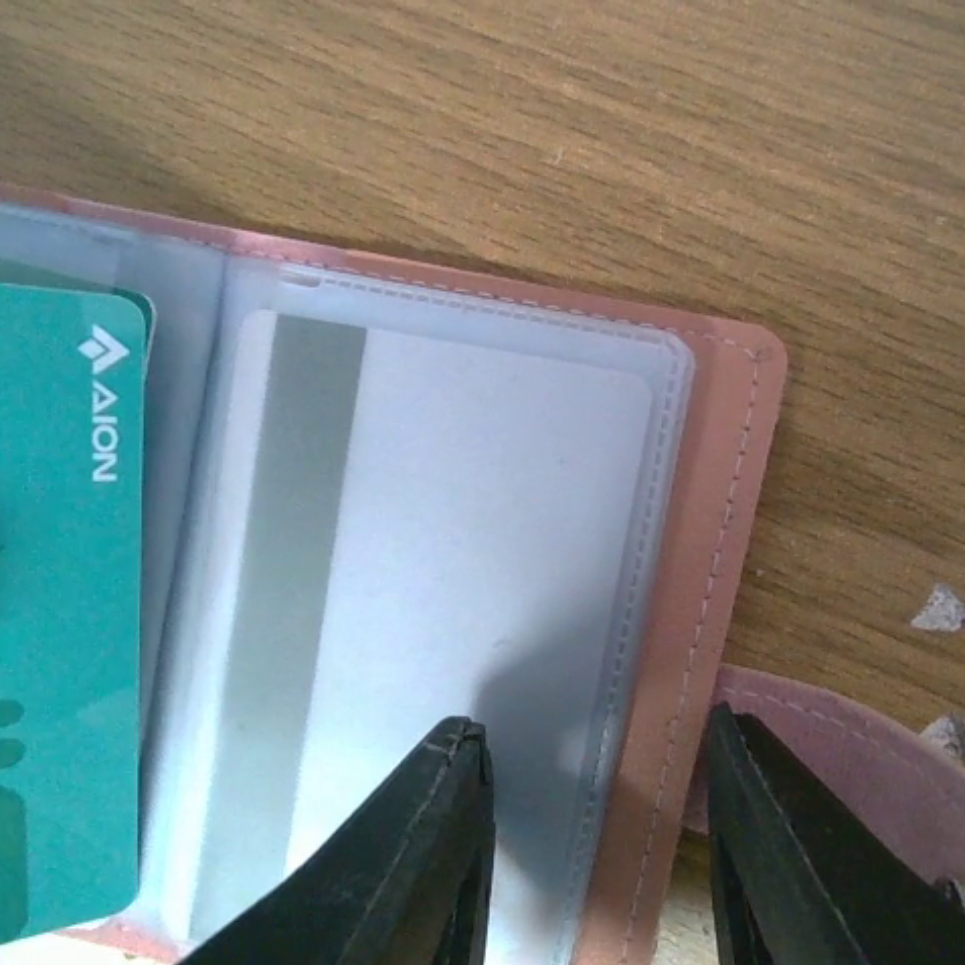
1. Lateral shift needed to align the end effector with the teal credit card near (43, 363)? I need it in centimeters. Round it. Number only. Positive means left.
+6
